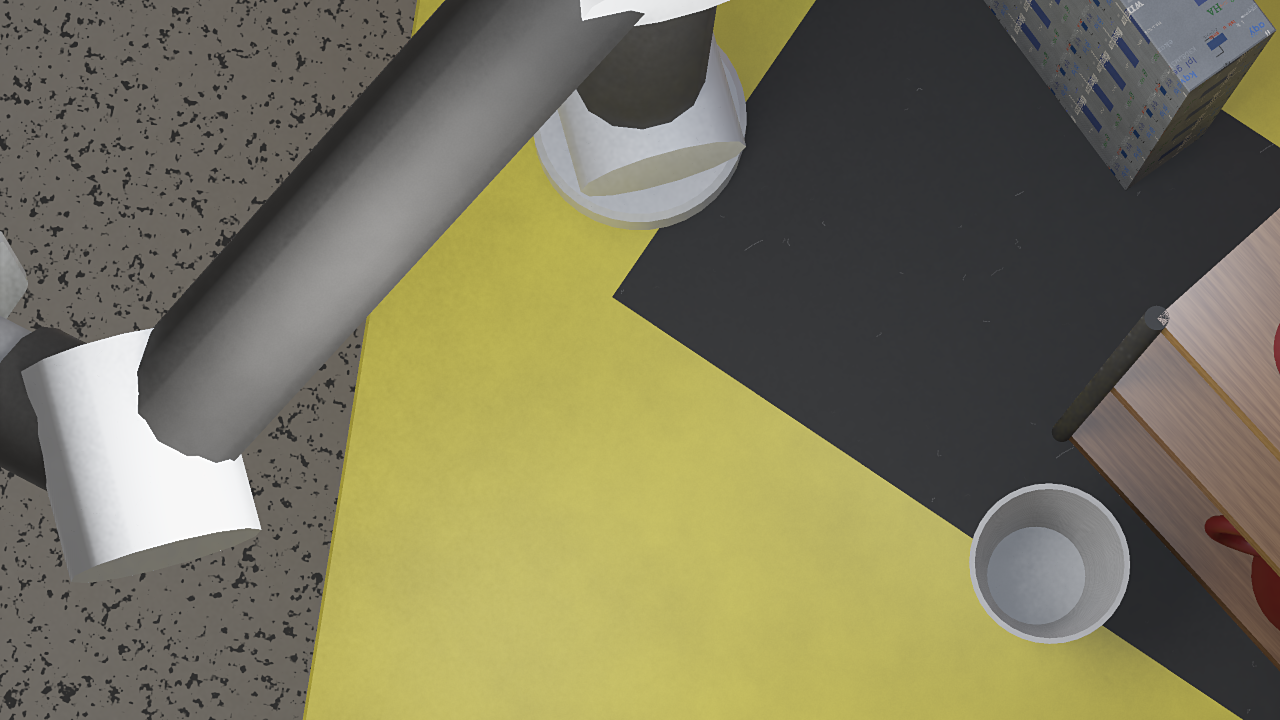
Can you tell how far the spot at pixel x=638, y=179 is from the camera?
7.2 ft
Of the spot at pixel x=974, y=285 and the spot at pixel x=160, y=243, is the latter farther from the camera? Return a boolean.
True
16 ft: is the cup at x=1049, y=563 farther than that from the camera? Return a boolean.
False
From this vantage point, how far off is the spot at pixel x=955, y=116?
7.6 ft
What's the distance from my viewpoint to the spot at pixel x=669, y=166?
7.2 ft
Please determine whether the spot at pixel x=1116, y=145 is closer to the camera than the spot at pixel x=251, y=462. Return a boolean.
True
